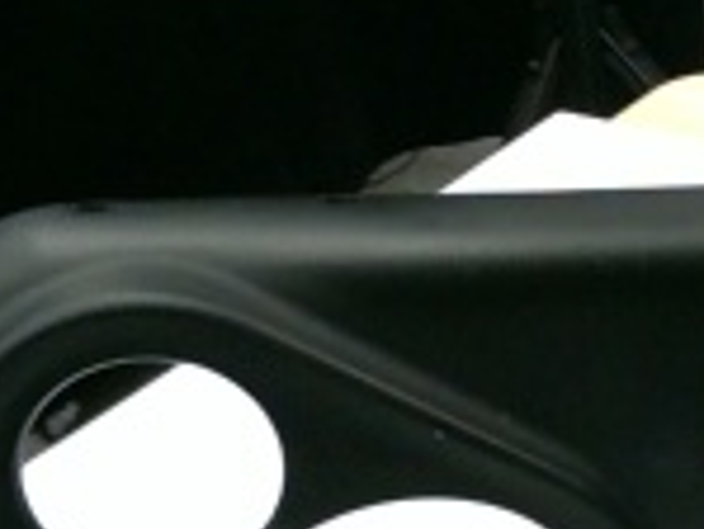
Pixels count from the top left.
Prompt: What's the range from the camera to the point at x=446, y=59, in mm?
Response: 1550 mm

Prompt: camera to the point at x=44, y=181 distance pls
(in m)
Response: 1.233 m

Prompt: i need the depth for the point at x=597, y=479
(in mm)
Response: 79 mm

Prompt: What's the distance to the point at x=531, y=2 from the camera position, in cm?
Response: 157.7 cm

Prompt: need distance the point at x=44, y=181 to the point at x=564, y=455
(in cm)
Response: 122.2 cm

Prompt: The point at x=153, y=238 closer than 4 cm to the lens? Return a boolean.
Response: False

